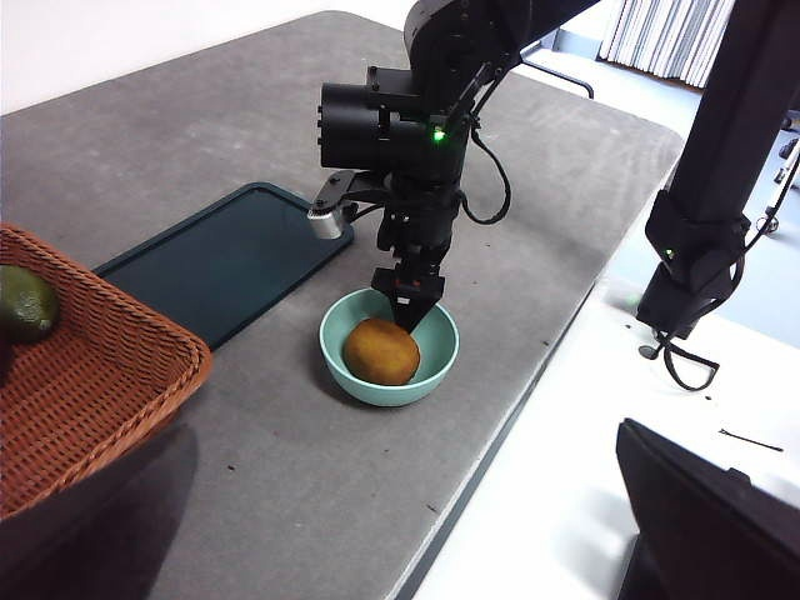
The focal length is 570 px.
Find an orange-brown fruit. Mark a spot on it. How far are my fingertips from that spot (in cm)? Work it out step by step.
Where the fingertips would meet: pixel (413, 437), depth ≈ 12.3 cm
Orange-brown fruit: pixel (383, 351), depth ≈ 48.7 cm
Ahead = object depth - fingertip depth = 48.7 - 12.3 = 36.4 cm
Right of the fingertips ≈ -2.4 cm
Down from the fingertips ≈ 1.4 cm
Total distance = √(ahead² + right² + down²) = √(36.4² + (-2.4)² + 1.4²) = 36.5 cm
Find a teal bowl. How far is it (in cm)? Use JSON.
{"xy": [333, 369], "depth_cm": 47.2}
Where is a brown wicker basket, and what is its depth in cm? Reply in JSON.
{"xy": [75, 375], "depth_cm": 47.4}
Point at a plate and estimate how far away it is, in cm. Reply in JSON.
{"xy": [225, 256], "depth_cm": 61.1}
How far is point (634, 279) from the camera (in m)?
0.666
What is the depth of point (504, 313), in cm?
60.2
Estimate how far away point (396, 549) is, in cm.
40.9
